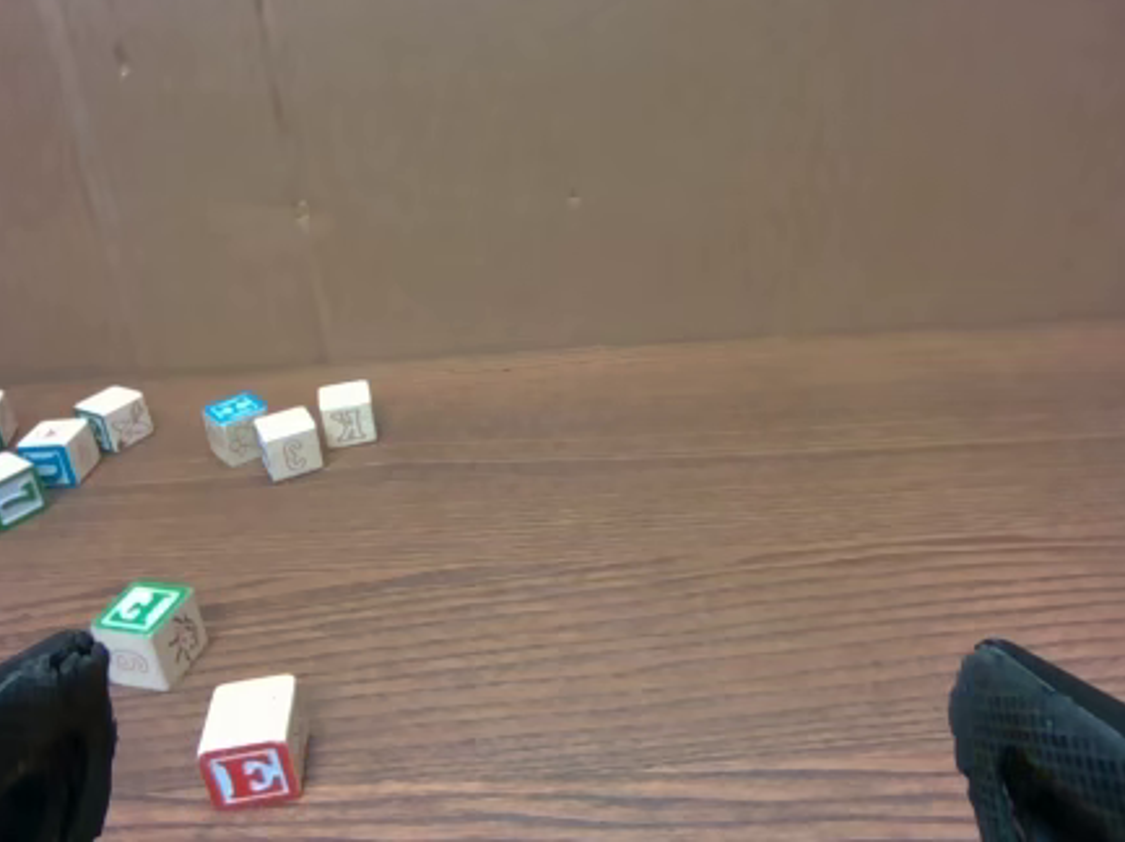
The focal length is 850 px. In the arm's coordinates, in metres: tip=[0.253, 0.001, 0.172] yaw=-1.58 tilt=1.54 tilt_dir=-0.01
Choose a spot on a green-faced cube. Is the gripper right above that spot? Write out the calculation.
Green-faced cube: pixel (151, 632)
Going straight down, the gripper lands: below the image
Offset right in the image ≈ -0.172 m
Offset up in the image ≈ 0.184 m
Image right, in the arm's axes = (cos(yaw), sin(yaw)) = (cos(-1.58), sin(-1.58)) = (-0.009, -1.000)
Image up, in the arm's axes = (-sin(yaw), cos(yaw)) = (1.000, -0.009)
Move = offset right · image right + offset up · image up = -0.172 · (-0.009, -1.000) + 0.184 · (1.000, -0.009) = (0.186, 0.170) m
Goal = tip + move = (0.253, 0.001) + (0.186, 0.170) = (0.439, 0.171) m
Length of the move = √(0.186² + 0.170²) = 0.252 m
Lined up (within 0.02 m)? 0.252 ≥ 0.02, so no
